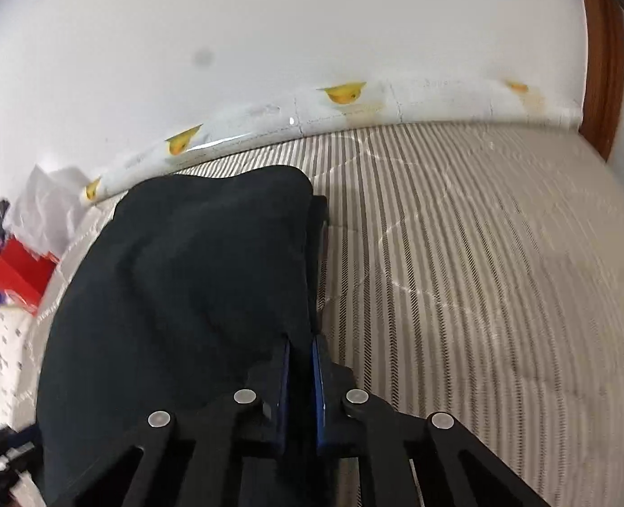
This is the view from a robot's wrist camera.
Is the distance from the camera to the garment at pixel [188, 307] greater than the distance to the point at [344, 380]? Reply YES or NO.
YES
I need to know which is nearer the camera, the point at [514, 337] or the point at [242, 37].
point at [514, 337]
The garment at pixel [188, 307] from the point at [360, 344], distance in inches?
4.3
